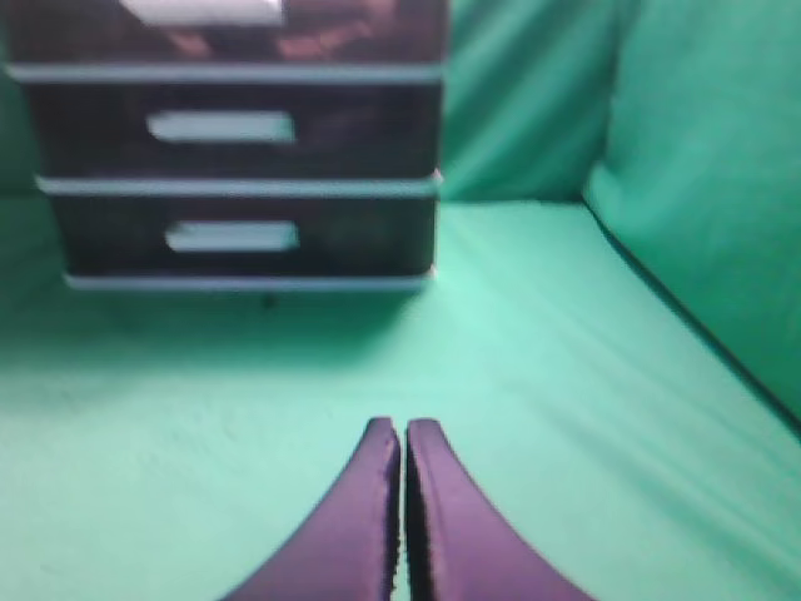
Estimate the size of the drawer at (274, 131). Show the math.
Real size ~ 31.4 cm
Endpoints: (38, 131), (438, 131)
Apparent size = 438 - 38 = 400 px
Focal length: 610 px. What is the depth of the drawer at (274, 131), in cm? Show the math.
Depth = focal length * real size / apparent size = 610 * 31.4 / 400 = 47.9 cm
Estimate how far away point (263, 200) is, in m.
0.501
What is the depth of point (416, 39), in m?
0.438
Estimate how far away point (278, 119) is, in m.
0.469
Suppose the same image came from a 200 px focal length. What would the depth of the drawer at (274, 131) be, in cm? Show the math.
Depth = focal length * real size / apparent size = 200 * 31.4 / 400 = 15.7 cm
